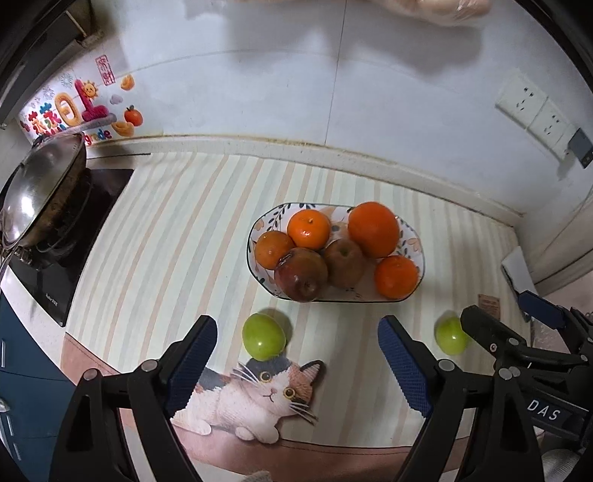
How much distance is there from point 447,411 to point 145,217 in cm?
49.3

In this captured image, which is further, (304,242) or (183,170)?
(183,170)

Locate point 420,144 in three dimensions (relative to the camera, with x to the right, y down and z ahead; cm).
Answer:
(22.5, -17.9, 35.3)

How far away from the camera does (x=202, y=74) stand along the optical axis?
0.303 meters

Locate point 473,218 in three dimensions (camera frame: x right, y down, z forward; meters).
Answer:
(0.405, -0.057, 0.417)

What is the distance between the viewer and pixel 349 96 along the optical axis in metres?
0.313

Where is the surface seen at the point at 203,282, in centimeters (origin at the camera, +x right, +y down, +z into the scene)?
(-14.2, 6.2, 33.1)

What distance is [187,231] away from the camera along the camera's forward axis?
37.2 centimetres

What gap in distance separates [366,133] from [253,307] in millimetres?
347

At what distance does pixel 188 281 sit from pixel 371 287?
278mm

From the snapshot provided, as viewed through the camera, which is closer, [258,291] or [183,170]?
[258,291]

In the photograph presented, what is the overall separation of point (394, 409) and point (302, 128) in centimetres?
48.9

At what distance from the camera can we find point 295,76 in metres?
0.297

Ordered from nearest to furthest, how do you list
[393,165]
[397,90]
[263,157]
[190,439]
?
[190,439], [397,90], [393,165], [263,157]

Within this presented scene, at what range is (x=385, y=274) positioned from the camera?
0.294 metres

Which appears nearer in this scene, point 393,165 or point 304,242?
point 304,242

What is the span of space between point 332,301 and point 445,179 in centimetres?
35.4

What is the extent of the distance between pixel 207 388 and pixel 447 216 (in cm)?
53.4

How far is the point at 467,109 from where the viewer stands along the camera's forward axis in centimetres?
25.4

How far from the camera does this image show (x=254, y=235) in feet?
1.129

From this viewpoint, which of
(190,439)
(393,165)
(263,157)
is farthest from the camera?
(263,157)

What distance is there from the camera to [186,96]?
1.130 feet

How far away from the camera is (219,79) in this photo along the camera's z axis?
12.27 inches
